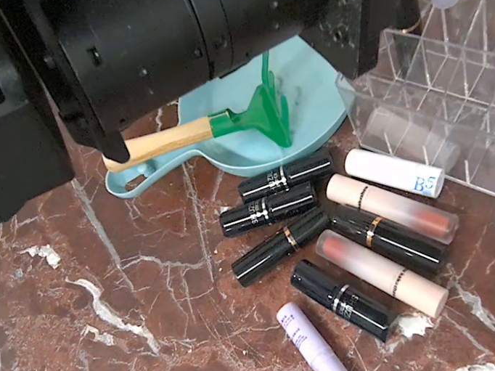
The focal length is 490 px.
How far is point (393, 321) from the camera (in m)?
0.30
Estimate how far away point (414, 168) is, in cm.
33.6
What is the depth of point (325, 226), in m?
0.35
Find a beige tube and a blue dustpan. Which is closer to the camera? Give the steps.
Beige tube: at (383, 274), depth ≈ 31.8 cm
Blue dustpan: at (243, 153), depth ≈ 41.1 cm
Compare the depths: 31.8 < 41.1
Closer: beige tube
